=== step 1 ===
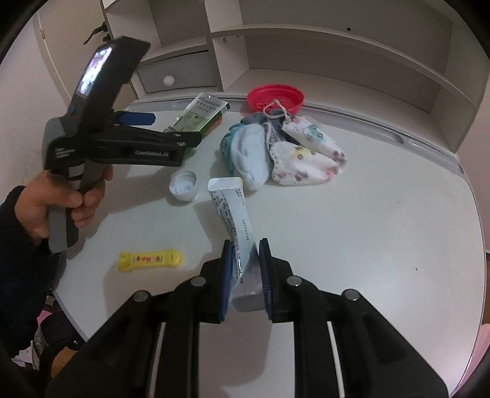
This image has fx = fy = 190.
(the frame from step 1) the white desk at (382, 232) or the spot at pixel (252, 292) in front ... the spot at pixel (252, 292)
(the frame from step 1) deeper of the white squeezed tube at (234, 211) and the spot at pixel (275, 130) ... the spot at pixel (275, 130)
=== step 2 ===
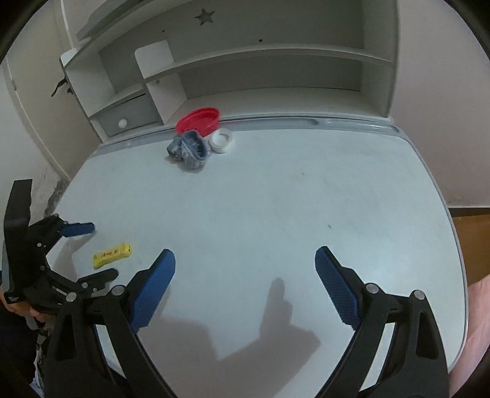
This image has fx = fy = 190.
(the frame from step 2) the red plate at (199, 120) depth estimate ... 13.5 inches
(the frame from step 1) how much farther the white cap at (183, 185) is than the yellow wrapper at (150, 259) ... 1.7 inches
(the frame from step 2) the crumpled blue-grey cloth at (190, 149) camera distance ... 10.2 inches
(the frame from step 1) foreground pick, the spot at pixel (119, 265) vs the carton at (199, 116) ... the spot at pixel (119, 265)
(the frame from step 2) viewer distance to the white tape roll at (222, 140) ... 12.2 inches
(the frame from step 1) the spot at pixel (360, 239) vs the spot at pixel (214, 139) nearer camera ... the spot at pixel (360, 239)
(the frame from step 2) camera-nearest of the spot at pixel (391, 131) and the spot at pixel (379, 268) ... the spot at pixel (379, 268)
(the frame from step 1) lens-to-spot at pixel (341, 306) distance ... 2.6 inches
